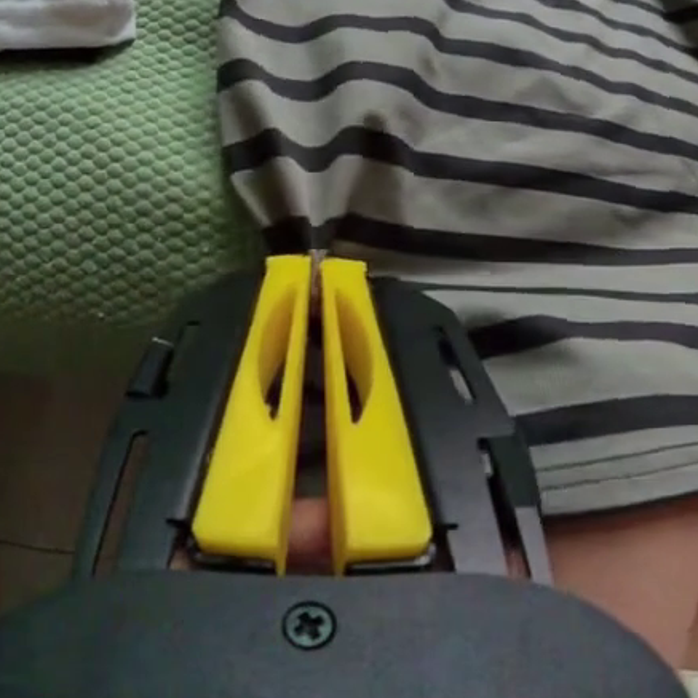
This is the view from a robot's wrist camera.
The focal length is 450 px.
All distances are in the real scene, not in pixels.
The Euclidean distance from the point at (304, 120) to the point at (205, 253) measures nine centimetres.
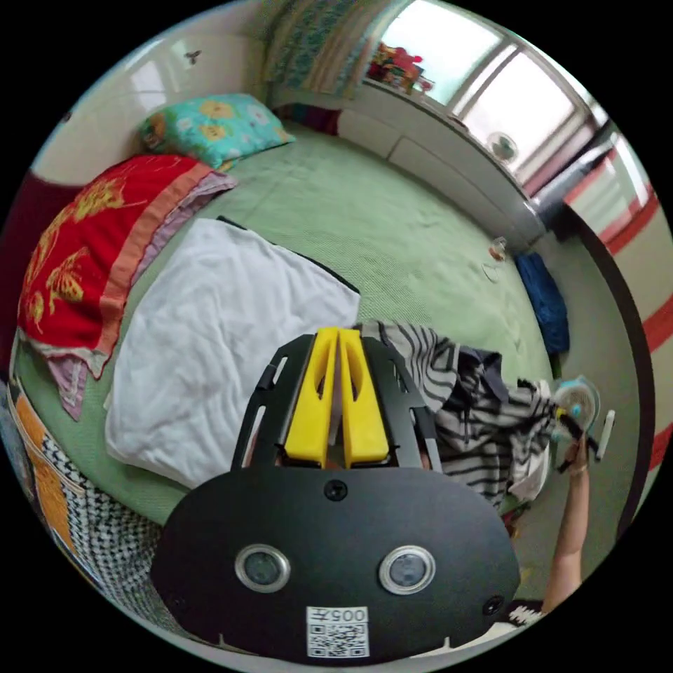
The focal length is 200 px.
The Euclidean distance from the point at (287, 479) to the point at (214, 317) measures twenty-eight centimetres.
